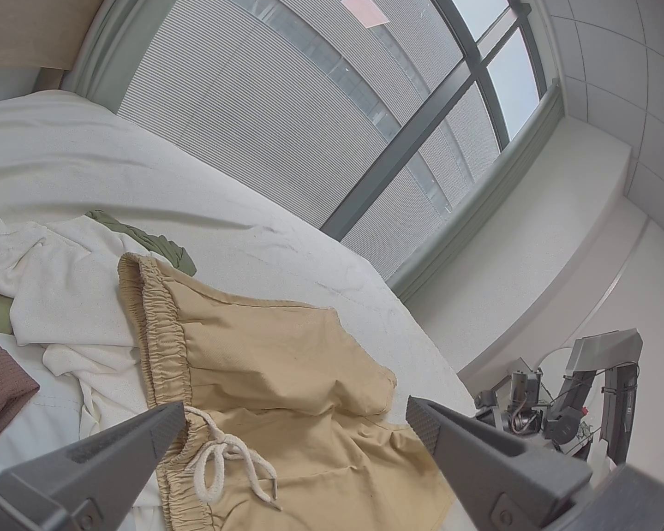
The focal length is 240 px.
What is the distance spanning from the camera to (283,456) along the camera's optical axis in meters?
0.200

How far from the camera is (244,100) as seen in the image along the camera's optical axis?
0.934 meters

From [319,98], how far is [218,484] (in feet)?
4.600

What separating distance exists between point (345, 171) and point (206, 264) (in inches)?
48.89

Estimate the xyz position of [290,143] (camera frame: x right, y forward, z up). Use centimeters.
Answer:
(-20.0, 115.9, 63.8)

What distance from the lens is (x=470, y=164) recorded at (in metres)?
1.675

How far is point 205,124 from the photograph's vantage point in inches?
35.35

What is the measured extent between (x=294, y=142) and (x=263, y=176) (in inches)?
9.38

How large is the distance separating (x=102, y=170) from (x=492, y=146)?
7.729ft

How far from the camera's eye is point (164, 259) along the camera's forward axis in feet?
0.778

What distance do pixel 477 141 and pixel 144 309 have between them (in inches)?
84.33

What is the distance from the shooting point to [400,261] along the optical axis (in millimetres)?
1942

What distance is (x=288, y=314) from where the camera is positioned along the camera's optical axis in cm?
41.7

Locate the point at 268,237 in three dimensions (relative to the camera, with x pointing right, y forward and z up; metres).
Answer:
(-0.178, 0.658, 0.080)

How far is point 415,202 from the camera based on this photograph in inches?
64.91

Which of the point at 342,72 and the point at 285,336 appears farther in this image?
the point at 342,72

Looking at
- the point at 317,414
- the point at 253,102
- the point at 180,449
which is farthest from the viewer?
the point at 253,102

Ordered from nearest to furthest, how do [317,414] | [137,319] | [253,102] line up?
1. [137,319]
2. [317,414]
3. [253,102]

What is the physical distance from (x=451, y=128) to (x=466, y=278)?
116.4cm

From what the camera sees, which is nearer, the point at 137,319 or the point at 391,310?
the point at 137,319

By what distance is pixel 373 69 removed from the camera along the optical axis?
1.113 meters

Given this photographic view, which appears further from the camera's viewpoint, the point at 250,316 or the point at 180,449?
the point at 250,316

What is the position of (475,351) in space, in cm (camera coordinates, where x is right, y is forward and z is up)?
(116.2, 172.5, -65.3)
